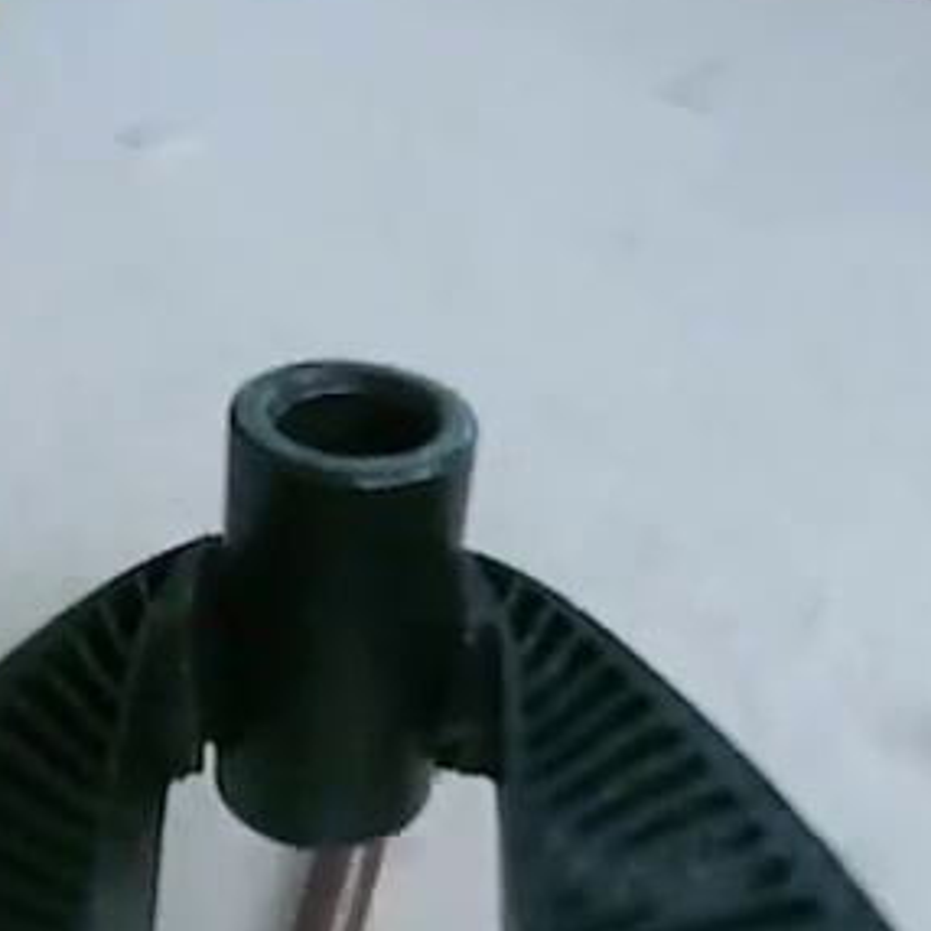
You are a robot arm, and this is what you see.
How far does the camera sit from the black sleeve? (in cm)
=> The black sleeve sits about 11.9 centimetres away.
Looking at this picture, how long is the black sleeve? (in cm)
=> 4.4 centimetres or so.
Estimate the black sleeve's real width, not how big it looks in the image. (in cm)
=> Around 2.2 centimetres, I'd say.
